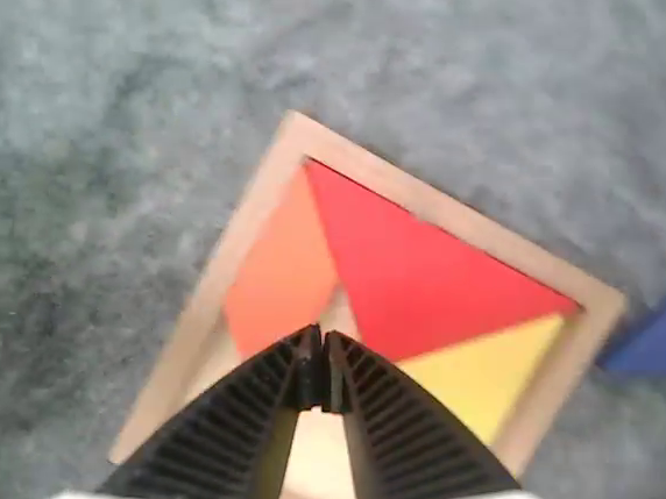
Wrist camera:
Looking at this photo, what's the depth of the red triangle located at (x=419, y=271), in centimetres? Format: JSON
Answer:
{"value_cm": 15.7}
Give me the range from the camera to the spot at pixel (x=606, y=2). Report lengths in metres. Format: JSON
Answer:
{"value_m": 0.157}
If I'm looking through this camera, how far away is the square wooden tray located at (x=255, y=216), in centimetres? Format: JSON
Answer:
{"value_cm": 15.7}
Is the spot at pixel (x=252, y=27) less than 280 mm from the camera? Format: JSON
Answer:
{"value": true}
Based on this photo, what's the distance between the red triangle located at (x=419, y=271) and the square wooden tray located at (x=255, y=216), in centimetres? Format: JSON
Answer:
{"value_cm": 5.2}
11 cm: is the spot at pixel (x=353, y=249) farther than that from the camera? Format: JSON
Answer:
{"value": true}
